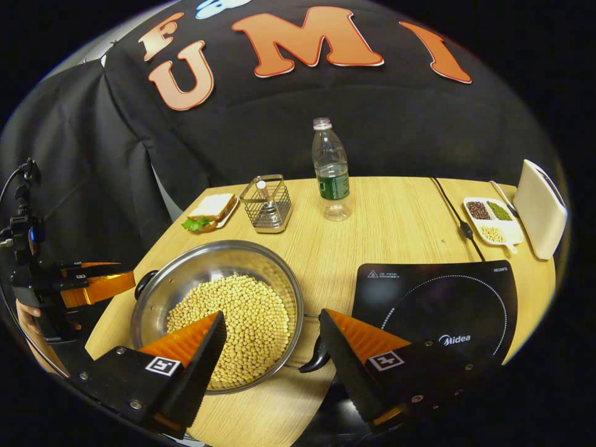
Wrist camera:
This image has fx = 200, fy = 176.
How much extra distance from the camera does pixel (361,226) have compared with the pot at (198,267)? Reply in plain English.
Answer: Just about 100 mm.
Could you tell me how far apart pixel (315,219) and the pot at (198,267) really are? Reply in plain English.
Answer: Roughly 261 mm in a straight line.
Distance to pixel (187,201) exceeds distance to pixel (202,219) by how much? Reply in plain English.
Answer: Roughly 333 mm.
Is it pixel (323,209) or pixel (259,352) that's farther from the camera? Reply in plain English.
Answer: Pixel (323,209) is the more distant one.
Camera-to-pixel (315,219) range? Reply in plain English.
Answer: Around 430 mm.
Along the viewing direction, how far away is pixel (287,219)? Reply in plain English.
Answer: About 424 mm from the camera.
